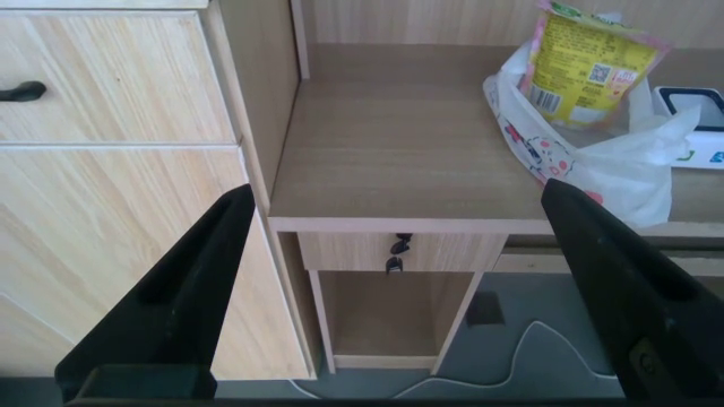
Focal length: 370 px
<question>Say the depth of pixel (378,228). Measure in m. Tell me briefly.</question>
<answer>Pixel (378,228) lies at roughly 0.491 m from the camera.</answer>
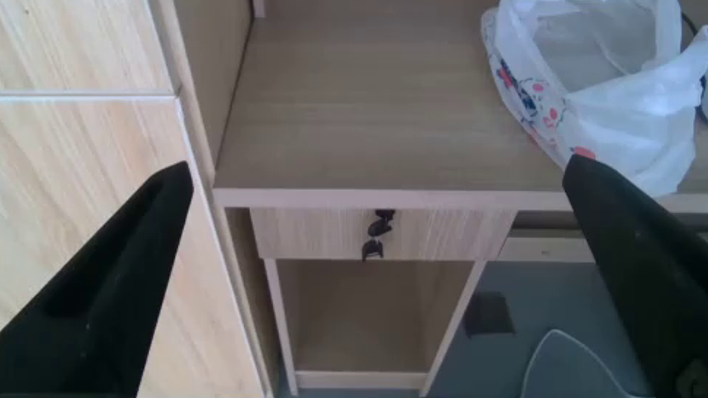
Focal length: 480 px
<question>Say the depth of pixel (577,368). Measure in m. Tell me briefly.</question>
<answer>Pixel (577,368) lies at roughly 1.061 m from the camera.</answer>
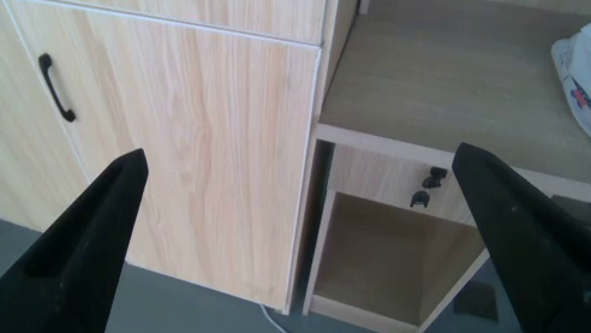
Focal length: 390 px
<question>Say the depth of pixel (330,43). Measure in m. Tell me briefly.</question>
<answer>Pixel (330,43) lies at roughly 0.473 m from the camera.</answer>
